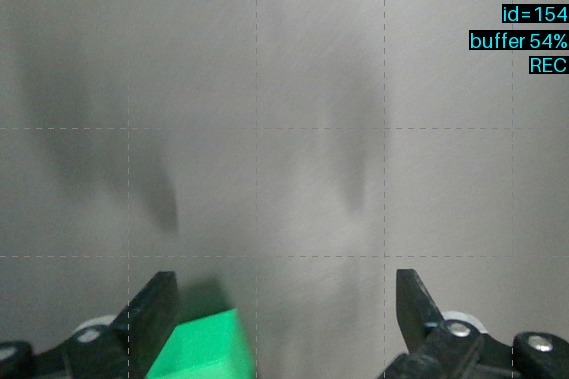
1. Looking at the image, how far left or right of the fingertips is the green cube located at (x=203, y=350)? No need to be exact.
Left: 4 cm.
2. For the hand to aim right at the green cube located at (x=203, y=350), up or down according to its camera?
Down.
